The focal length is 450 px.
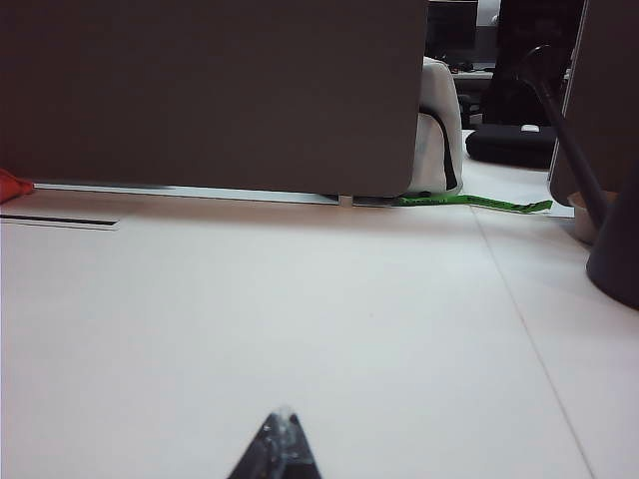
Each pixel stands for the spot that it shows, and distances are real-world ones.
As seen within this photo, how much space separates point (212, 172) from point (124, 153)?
0.145m

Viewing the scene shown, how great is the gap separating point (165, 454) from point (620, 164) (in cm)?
67.2

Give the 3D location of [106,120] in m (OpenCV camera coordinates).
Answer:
(-0.340, -0.183, 0.709)

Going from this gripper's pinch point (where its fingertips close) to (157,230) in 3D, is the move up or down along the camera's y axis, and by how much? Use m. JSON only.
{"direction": "up", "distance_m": 0.048}

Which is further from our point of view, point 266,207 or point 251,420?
point 266,207

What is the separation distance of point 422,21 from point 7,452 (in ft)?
2.010

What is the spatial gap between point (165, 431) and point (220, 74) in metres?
0.503

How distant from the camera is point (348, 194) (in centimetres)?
70.9

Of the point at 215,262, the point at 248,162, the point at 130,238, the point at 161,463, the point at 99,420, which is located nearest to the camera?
the point at 161,463

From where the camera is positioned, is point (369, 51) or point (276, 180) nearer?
point (369, 51)

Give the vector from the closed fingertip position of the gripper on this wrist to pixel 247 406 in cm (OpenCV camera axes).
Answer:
(-4.8, 8.6, 23.7)

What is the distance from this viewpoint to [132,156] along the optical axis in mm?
732

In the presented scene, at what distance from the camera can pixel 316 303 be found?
1.512ft

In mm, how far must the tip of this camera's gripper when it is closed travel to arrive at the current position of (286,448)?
226

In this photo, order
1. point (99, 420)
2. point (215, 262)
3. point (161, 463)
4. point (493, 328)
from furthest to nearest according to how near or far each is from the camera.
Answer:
point (215, 262), point (493, 328), point (99, 420), point (161, 463)

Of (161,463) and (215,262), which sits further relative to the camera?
(215,262)

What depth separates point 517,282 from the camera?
19.96 inches

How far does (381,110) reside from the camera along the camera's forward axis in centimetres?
64.5

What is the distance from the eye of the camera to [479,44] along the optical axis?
3.614m

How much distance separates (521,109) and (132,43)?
9.221 feet

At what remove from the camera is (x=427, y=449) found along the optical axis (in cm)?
30.0

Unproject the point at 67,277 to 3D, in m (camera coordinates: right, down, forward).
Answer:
(-0.287, 0.044, 0.507)

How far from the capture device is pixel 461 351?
39.3 cm

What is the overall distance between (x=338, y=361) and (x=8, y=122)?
0.696m

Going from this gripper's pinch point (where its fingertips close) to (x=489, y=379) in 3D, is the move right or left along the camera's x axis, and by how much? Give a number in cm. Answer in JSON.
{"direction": "right", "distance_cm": 14.0}

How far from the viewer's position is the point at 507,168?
37.92 inches

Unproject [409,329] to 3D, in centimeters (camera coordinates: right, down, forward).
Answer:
(7.9, 8.5, 42.2)
